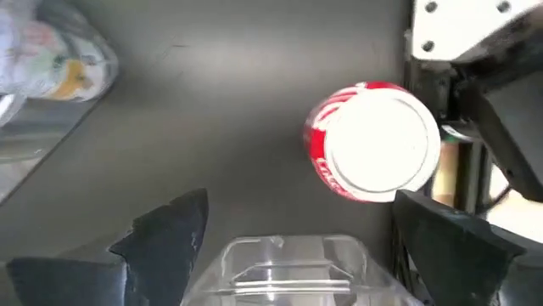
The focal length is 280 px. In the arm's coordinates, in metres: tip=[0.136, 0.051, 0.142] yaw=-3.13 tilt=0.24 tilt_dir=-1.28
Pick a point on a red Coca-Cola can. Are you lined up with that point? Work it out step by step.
Red Coca-Cola can: at (372, 139)
Where the gripper would land: (297, 153)
Gap right in the picture ~ 0.035 m
Gap up in the picture ~ 0.023 m
Picture right, in the arm's axes = (cos(yaw), sin(yaw)) = (cos(-3.13), sin(-3.13)) = (-1.000, -0.012)
Picture up, in the arm's axes = (-sin(yaw), cos(yaw)) = (0.012, -1.000)
Move = gap right * picture right + gap up * picture up = 0.035 * (-1.000, -0.012) + 0.023 * (0.012, -1.000) = (-0.035, -0.023) m
Goal = tip + move = (0.136, 0.051) + (-0.035, -0.023) = (0.101, 0.028) m
Length of the move = sqrt((-0.035)**2 + (-0.023)**2) = 0.042 m
Lined up (within 0.02 m)? 0.042 >= 0.02, so no
